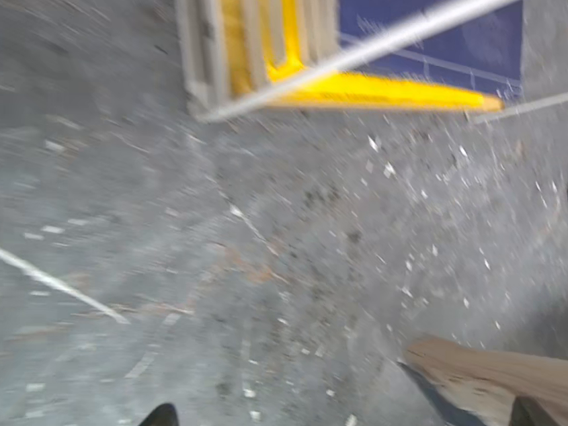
Q1. How far is the spot at pixel (212, 306) from where the picture was taken? Use centimeters. Use a full sentence.
A1. Relative to the camera, the spot at pixel (212, 306) sits at a depth of 25.6 centimetres.

Q2. how far between the spot at pixel (160, 19) and the spot at pixel (425, 104)
Use centimeters. Use a full sentence.
A2. The real-world distance between the spot at pixel (160, 19) and the spot at pixel (425, 104) is approximately 18.2 centimetres.

Q3. What is the depth value of the spot at pixel (160, 19)? Use centimeters. Use a full sentence.
A3. In camera coordinates, the spot at pixel (160, 19) has a depth of 24.8 centimetres.

Q4. I wonder if the spot at pixel (413, 262) is further away from the camera than the spot at pixel (337, 95). (Y/N)
A4. Y

Q5. Distance from camera: which is greater, the spot at pixel (190, 284) or the spot at pixel (425, 104)? Use a full sentence.
A5. Given the spot at pixel (190, 284) and the spot at pixel (425, 104), the farther one from the lens is the spot at pixel (425, 104).

